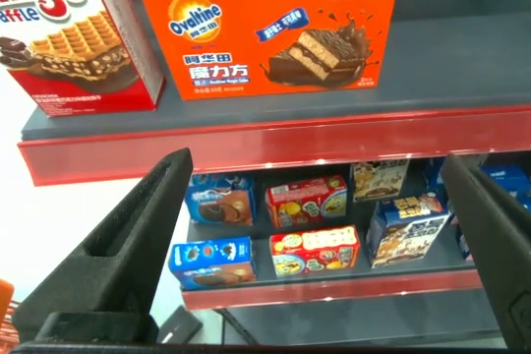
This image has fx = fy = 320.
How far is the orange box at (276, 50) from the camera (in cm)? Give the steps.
True span ≈ 17.8 cm
Edge pixels: (162, 50), (383, 50)
Span in the image = 383 − 162 = 221 px
Depth = focal length × true span ÷ span in the image = 320 × 17.8 ÷ 221 = 25.8 cm
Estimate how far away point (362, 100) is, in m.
0.280
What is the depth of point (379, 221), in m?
0.529
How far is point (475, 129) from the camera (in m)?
0.276
